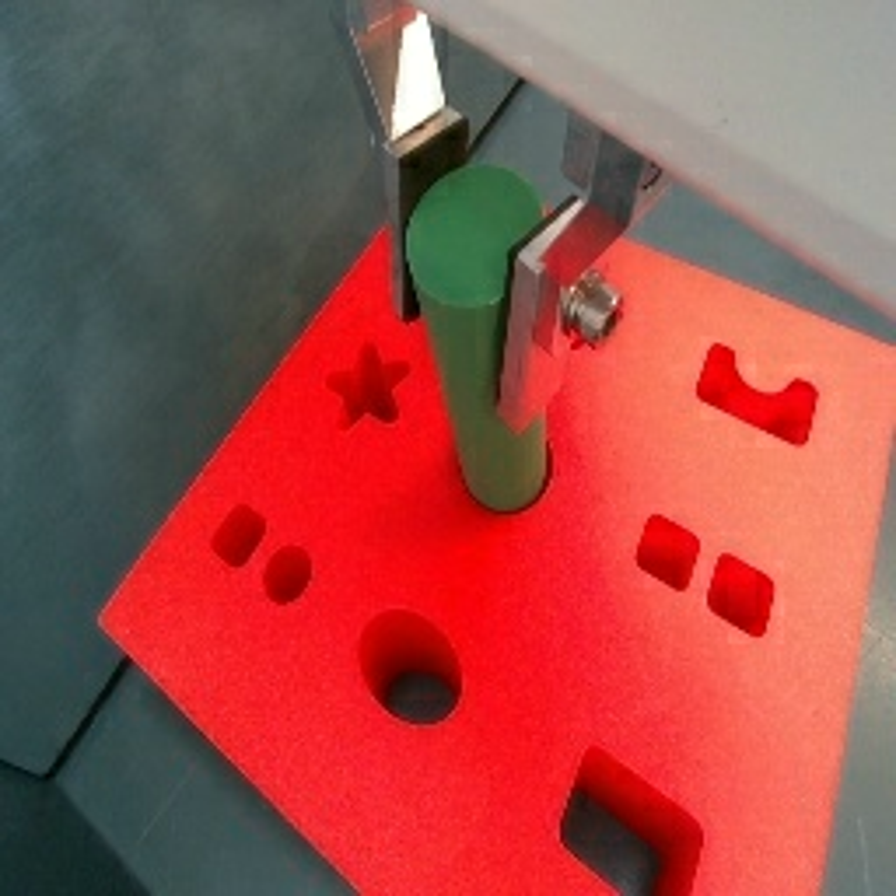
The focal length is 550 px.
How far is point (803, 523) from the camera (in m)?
0.190
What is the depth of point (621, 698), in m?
0.171
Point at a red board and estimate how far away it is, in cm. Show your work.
Position in the image: (670, 638)
Edge pixels: (172, 517), (860, 627)
Size in the image = sqrt((860 - 172)**2 + (627 - 517)**2) = 697 px
Actual size ~ 24.6 cm
Distance from the camera = focal length * actual size / size in the image = 550 * 24.6 / 697 = 19.4 cm
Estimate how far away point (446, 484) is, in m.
0.212
